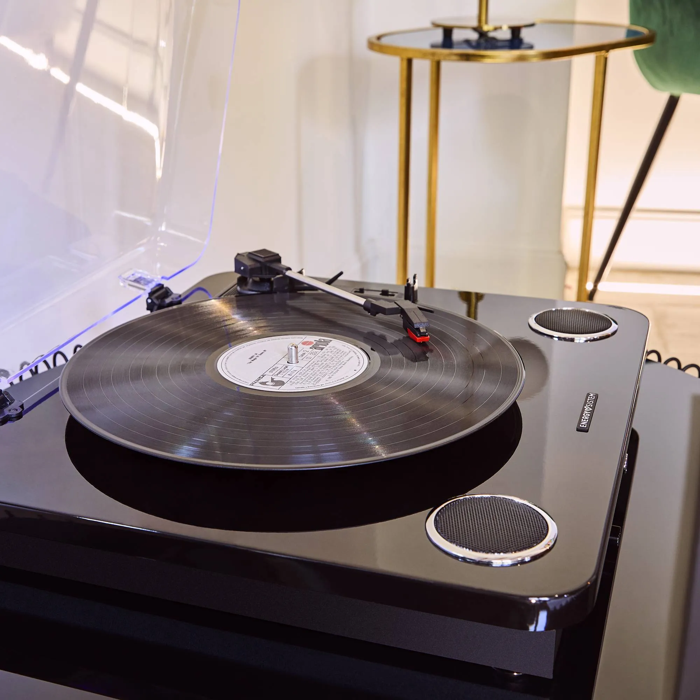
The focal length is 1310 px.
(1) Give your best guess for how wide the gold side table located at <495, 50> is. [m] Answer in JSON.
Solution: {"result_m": 0.39}
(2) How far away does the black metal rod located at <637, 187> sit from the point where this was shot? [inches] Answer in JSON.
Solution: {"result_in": 75}
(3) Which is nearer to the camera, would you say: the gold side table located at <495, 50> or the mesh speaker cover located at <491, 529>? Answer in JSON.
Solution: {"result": "mesh speaker cover"}
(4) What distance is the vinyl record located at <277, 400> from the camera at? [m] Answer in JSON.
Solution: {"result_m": 0.85}
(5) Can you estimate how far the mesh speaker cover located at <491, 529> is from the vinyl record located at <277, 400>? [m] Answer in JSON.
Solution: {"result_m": 0.18}
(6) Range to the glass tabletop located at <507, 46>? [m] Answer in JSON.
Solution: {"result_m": 1.58}
